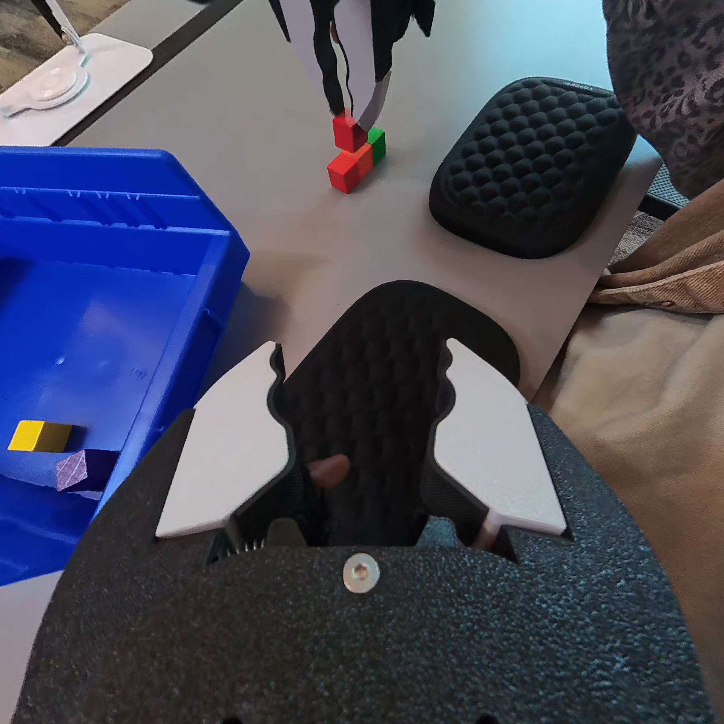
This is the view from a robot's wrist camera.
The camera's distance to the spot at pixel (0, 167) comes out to 19.8 cm.
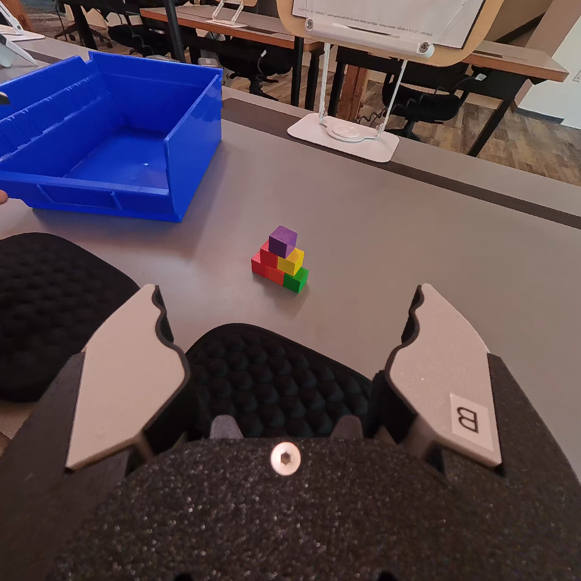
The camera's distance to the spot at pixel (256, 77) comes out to 165.5 cm.
